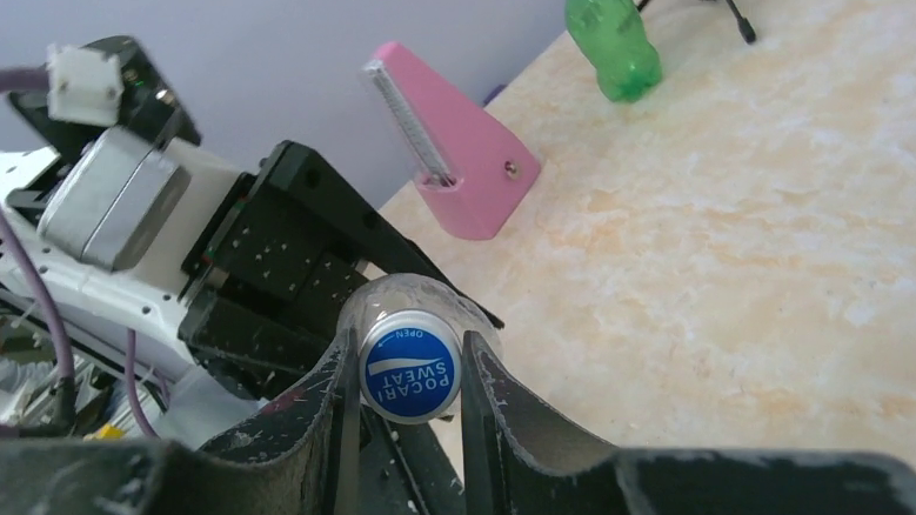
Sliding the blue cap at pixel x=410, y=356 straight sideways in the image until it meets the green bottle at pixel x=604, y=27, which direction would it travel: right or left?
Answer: right
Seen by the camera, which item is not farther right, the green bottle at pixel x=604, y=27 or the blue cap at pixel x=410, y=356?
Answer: the blue cap
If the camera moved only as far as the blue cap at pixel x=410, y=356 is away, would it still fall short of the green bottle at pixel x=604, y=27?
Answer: yes
